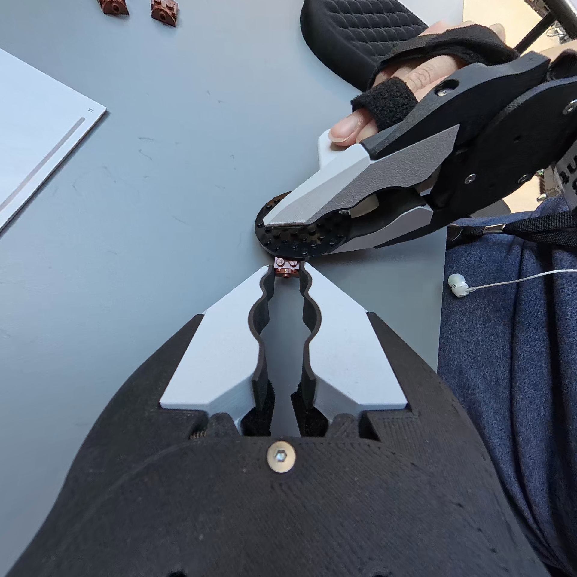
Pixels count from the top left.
From the camera, how far is the point at [337, 250]?
(A) 7.7 cm (B) 16.2 cm (C) 34.3 cm (D) 3.6 cm
B
What is the depth value of the point at [325, 246]?
(A) 25.9 cm (B) 15.3 cm
B
Determine whether the point at [57, 346] is positioned at a distance of less than 29 cm from the camera.
(A) No (B) Yes
B
Say the depth of the point at [224, 455].
(A) 8.1 cm (B) 5.0 cm
B
In terms of distance to the camera, which is greater: the point at [509, 491] or the point at [248, 357]?
(A) the point at [509, 491] (B) the point at [248, 357]
A
Distance from camera to the point at [413, 294]: does it exceed 40 cm?
(A) Yes (B) No
B
